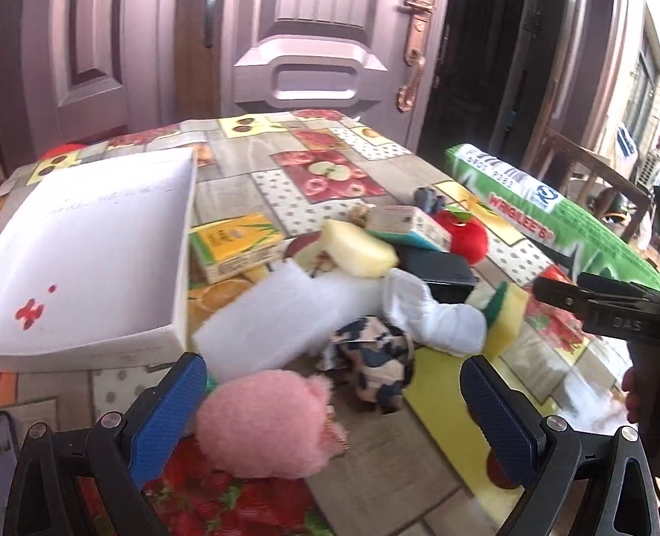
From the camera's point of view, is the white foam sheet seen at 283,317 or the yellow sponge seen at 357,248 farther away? yellow sponge
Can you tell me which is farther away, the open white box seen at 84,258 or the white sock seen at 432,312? open white box
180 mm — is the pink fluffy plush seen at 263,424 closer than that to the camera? yes
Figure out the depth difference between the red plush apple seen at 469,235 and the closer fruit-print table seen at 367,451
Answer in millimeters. 132
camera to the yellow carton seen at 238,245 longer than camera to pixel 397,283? yes
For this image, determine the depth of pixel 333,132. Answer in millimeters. 638
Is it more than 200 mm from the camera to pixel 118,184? yes
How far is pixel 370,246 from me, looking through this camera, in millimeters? 256
